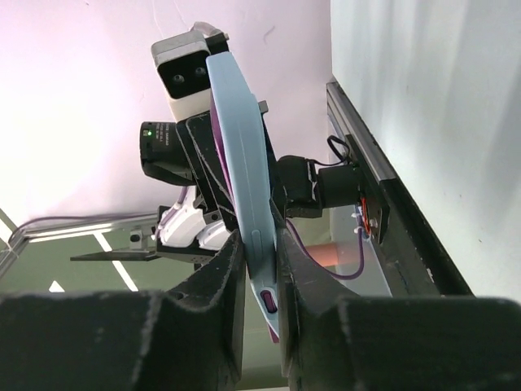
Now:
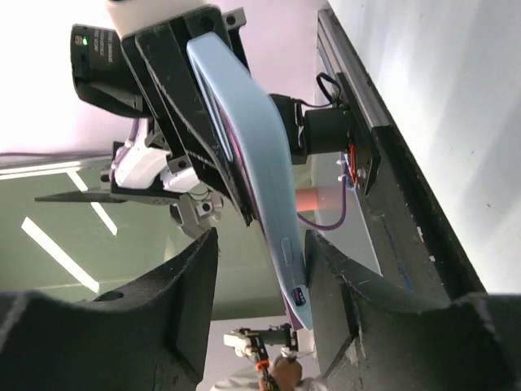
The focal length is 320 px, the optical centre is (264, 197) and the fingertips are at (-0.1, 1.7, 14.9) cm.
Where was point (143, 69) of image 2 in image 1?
[190, 144]
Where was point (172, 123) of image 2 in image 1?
[208, 184]
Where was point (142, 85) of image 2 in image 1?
[188, 157]
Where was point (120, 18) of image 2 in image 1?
[177, 109]
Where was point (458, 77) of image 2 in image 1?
[442, 135]
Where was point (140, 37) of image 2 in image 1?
[189, 121]
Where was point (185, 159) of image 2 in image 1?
[217, 212]
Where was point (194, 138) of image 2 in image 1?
[223, 194]
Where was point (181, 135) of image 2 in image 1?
[215, 193]
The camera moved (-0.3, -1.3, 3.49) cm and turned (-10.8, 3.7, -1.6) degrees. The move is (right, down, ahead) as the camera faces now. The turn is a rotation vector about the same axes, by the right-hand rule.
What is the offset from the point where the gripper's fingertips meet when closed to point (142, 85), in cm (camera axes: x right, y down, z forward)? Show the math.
Match in image 1: (188, 157)
Lens distortion: too large to triangulate
Estimated depth: about 20.0 cm
Right of the camera = (x - centre x) * depth / focal length = (142 - 264) * 20.0 / 320 = -7.6 cm
Down from the camera = (y - centre y) * depth / focal length = (85 - 197) * 20.0 / 320 = -7.0 cm
From the fingertips = (right, down, depth) - fingertips = (-7.6, -7.0, 20.0) - (-0.1, 1.7, 14.9) = (-7.5, -8.7, 5.1) cm
Between the fingers? no
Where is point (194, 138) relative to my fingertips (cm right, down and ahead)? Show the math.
Match in image 1: (223, 194)
Lens distortion: small
Corrected for the turn = (223, 194) rotated by (10.8, -3.7, 1.6) degrees = (202, 131)
Parallax in x = 202 - 194 = 8 px, too small to triangulate
Estimated depth: about 20.7 cm
Right of the camera = (x - centre x) * depth / focal length = (194 - 264) * 20.7 / 320 = -4.5 cm
Down from the camera = (y - centre y) * depth / focal length = (138 - 197) * 20.7 / 320 = -3.8 cm
From the fingertips = (right, down, depth) - fingertips = (-4.5, -3.8, 20.7) - (-0.1, 1.7, 14.9) = (-4.4, -5.5, 5.8) cm
Between the fingers? no
